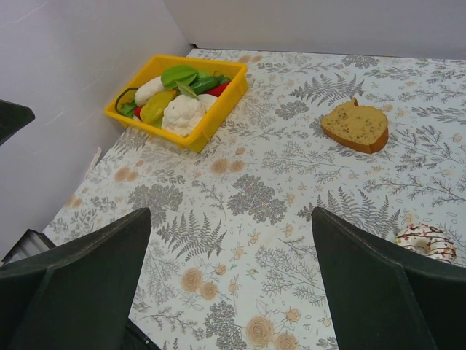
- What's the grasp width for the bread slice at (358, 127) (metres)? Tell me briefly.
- In reality, the bread slice at (358, 127) is 0.11 metres wide.
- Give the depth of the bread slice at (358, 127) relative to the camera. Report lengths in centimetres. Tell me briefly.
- The bread slice at (358, 127) appears at a camera distance of 51 centimetres.
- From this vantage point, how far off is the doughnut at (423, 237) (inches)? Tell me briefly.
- In camera coordinates, the doughnut at (423, 237) has a depth of 15 inches.
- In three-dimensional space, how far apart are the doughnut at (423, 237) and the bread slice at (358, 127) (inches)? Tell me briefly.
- From the doughnut at (423, 237) to the bread slice at (358, 127) it is 9 inches.
